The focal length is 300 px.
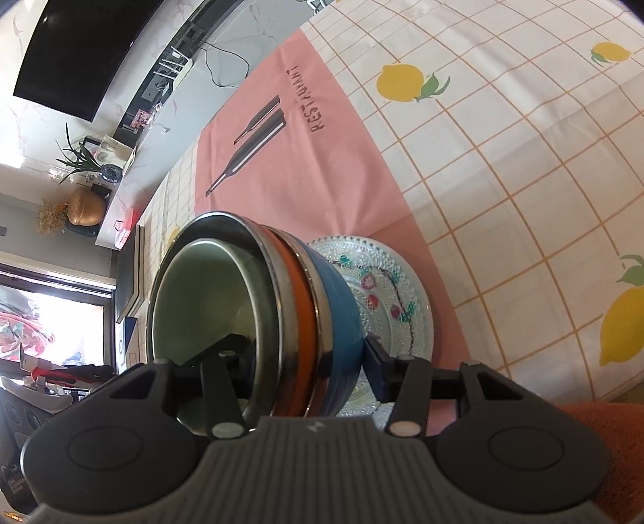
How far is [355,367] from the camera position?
0.121m

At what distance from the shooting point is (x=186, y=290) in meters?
0.158

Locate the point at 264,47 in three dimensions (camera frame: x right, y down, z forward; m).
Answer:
(-0.273, -1.137, 1.214)

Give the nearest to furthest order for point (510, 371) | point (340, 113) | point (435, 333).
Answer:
1. point (510, 371)
2. point (435, 333)
3. point (340, 113)

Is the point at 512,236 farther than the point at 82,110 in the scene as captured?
No

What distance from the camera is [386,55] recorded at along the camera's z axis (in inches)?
9.88

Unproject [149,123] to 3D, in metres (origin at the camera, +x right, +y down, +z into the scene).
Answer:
(-1.028, -0.898, 1.478)

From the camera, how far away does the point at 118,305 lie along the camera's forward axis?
1.932 ft

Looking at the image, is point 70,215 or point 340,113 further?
point 70,215

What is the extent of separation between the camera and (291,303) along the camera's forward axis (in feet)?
0.340

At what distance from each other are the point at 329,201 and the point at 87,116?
1.958 metres

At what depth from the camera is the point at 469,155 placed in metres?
0.184

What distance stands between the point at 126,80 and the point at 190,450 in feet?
6.664

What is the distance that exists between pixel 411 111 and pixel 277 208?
0.535ft

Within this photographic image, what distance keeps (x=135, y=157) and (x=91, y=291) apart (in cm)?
136.9

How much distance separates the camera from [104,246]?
2.114 m

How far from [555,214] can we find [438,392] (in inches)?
5.53

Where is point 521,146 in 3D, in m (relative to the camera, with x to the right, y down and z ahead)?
(0.139, -0.085, 0.159)

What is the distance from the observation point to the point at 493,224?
16.7 cm

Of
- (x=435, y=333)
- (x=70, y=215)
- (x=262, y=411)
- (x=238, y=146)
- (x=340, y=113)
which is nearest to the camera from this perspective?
(x=262, y=411)

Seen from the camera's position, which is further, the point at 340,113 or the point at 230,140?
the point at 230,140

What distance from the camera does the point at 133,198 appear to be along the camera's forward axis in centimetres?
180.3

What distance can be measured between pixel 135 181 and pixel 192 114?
632mm
